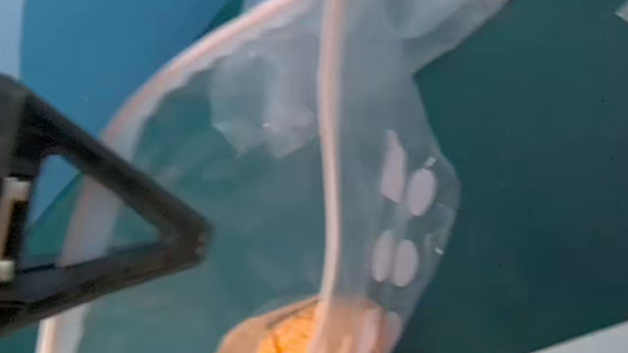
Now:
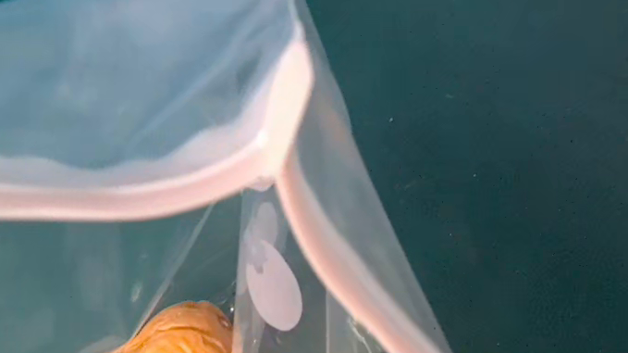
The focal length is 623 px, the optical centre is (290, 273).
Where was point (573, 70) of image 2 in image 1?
[595, 163]
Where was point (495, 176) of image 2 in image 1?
[537, 238]
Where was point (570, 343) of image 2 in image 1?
out of view
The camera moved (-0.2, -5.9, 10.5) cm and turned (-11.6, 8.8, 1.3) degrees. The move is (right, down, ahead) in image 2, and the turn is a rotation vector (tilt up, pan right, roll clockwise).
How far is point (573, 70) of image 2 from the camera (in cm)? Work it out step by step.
In image 1: (595, 163)
Lens distortion: small, but non-square pixels can throw off triangulation
Depth by eye ≈ 27.9 cm
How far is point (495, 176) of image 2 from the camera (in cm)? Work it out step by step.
In image 1: (537, 238)
Lens distortion: small, but non-square pixels can throw off triangulation
Depth by eye ≈ 27.7 cm
